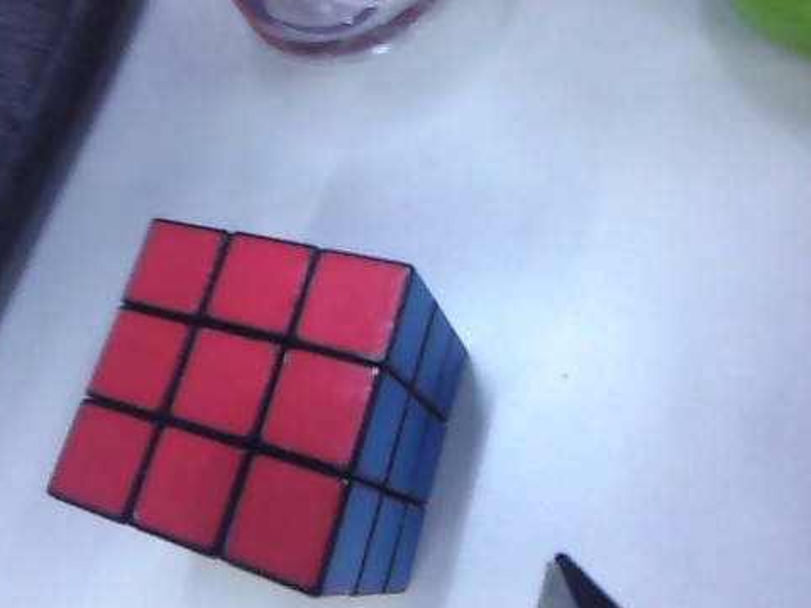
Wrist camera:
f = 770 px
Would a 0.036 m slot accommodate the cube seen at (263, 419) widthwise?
no
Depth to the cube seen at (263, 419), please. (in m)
It's about 0.133 m away.
